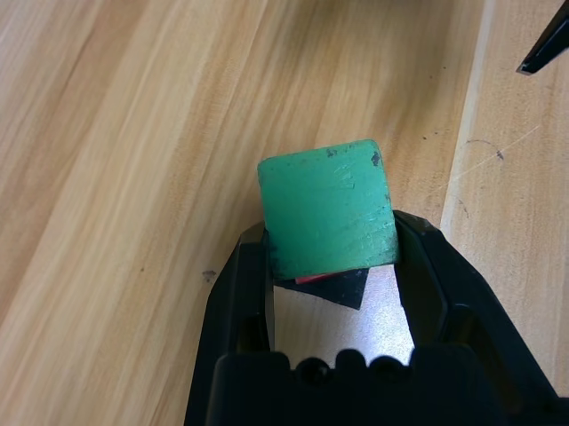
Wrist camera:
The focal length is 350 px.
1. In the actual world, the spot at (x=333, y=28) is how far from the green block at (x=329, y=209), in mm? Number only.
157
2. Which one's further back, the spot at (x=151, y=45) or the green block at (x=329, y=209)?
spot at (x=151, y=45)
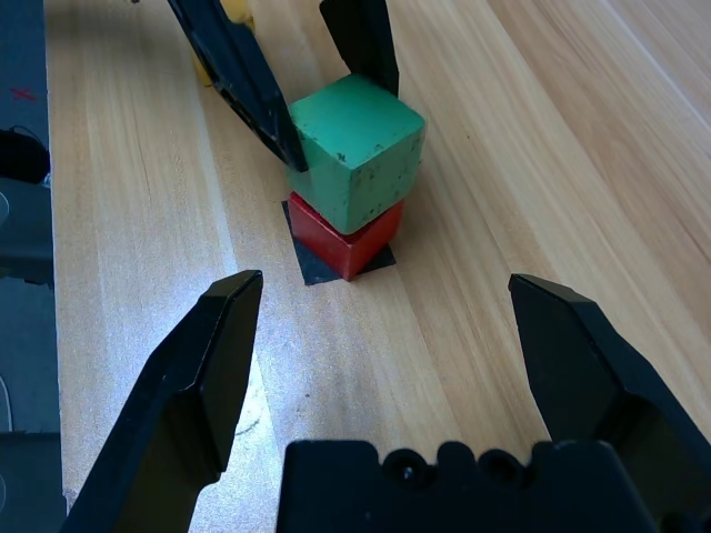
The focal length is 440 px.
3. In the actual world, the red block at (x=341, y=239) is how far from the spot at (x=128, y=250), in mm? Number only.
118
4. Which one's further back, the spot at (x=290, y=101) or the spot at (x=220, y=313)?
spot at (x=290, y=101)
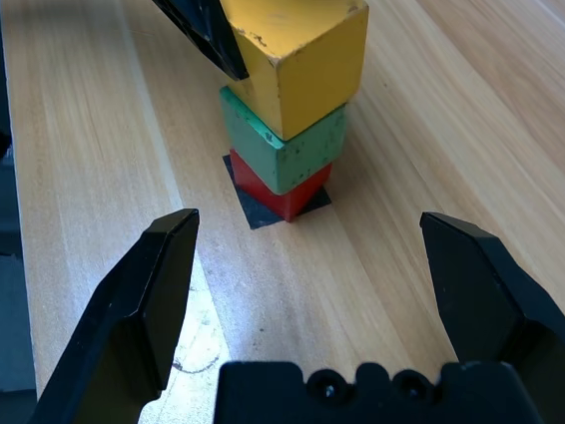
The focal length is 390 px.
5. In the actual world, the red block at (x=290, y=206) is how far from the spot at (x=190, y=55), in mm? Number only.
153
6. Which one's further back, the green block at (x=288, y=146) or the red block at (x=290, y=206)?
red block
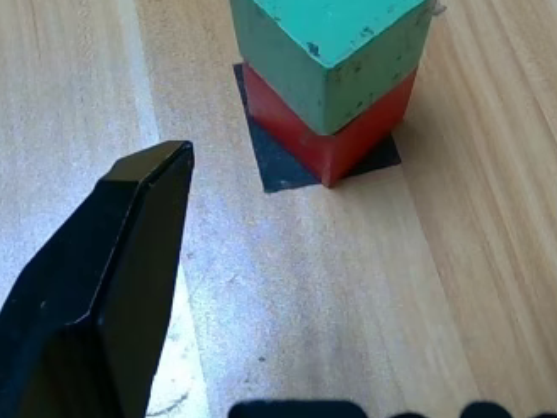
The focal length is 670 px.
7. In the actual world, the green block at (x=330, y=7) is how far from the spot at (x=55, y=220), in mm? Number only.
120
8. Which one's further back, the green block at (x=330, y=7) or the spot at (x=137, y=293)?
green block at (x=330, y=7)
